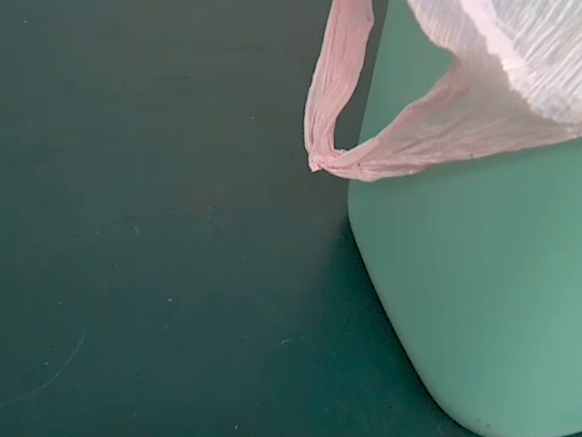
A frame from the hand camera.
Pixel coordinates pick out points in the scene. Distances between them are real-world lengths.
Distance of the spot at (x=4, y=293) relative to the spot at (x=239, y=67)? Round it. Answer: around 22 centimeters
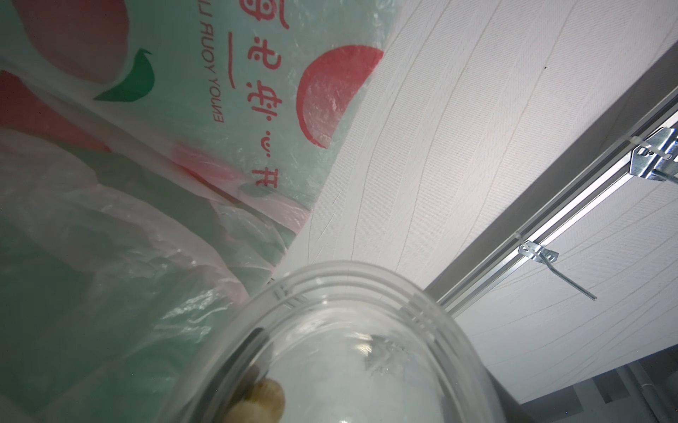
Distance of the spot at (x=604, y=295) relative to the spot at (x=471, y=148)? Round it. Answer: around 36 centimeters
